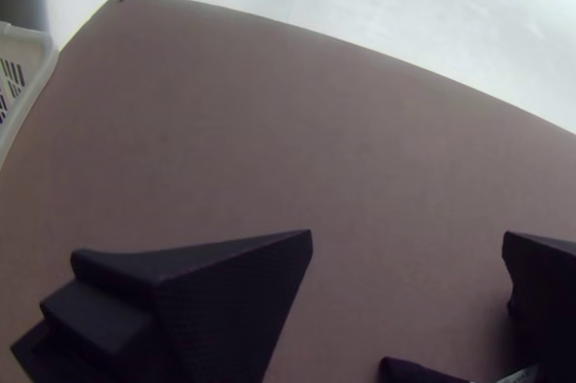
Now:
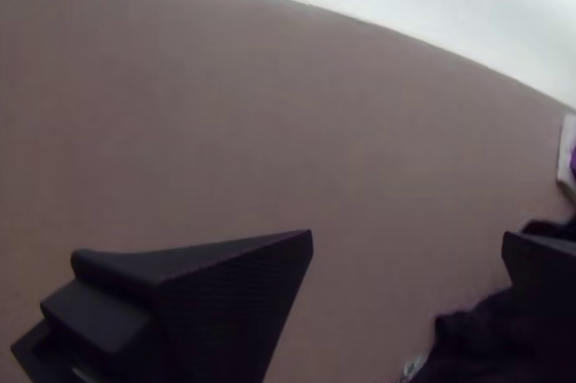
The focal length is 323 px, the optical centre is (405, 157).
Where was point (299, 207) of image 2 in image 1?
[473, 258]
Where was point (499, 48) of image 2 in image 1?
out of view
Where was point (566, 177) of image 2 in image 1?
out of view
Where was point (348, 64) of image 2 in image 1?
[494, 137]
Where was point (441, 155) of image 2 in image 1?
[566, 219]
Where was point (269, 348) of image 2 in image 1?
on the gripper
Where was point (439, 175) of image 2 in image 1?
[565, 236]
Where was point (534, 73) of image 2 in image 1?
out of view
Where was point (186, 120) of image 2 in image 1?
[376, 176]
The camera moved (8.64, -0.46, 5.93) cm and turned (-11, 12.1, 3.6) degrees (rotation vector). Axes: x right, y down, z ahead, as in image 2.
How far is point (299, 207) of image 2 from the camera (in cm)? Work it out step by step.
In image 1: (473, 258)
Lens distortion: too large to triangulate
Estimated depth ~ 23.9 cm
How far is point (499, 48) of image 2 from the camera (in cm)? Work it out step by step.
In image 1: out of view, so can't triangulate
Estimated depth ~ 69.0 cm
